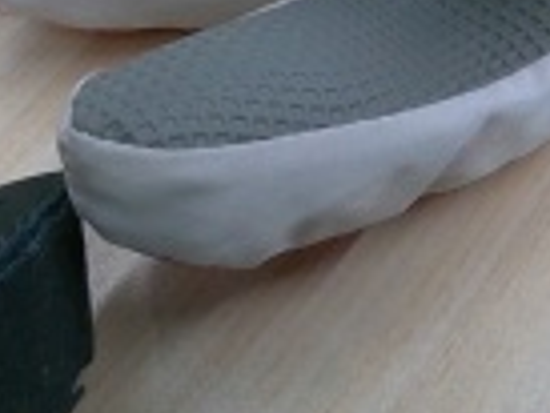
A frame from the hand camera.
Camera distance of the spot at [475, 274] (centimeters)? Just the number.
10.7
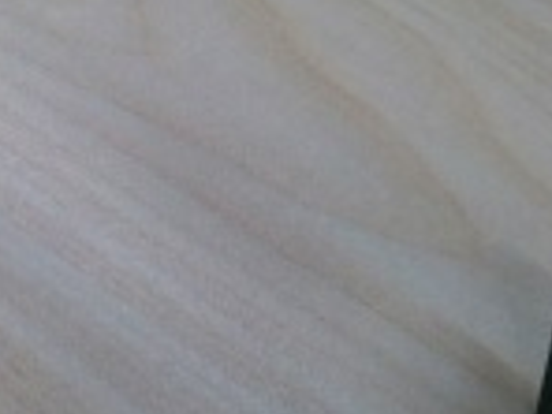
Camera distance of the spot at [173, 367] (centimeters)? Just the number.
10.2
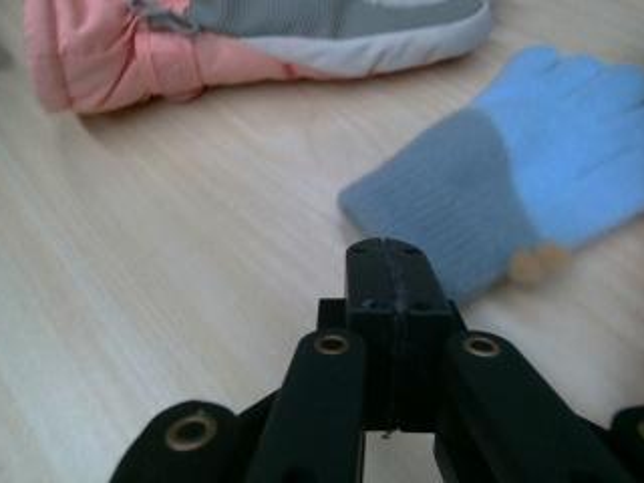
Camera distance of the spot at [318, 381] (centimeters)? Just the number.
6.1
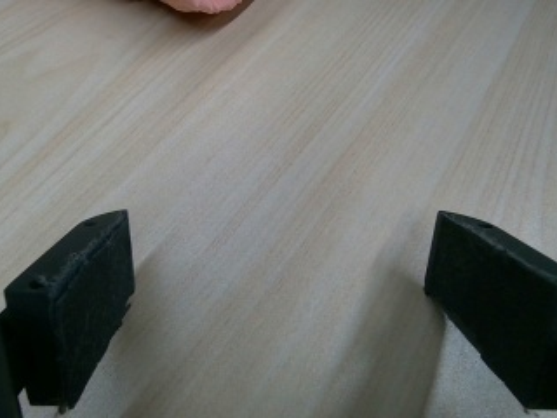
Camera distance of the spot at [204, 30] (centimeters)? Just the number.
15.1
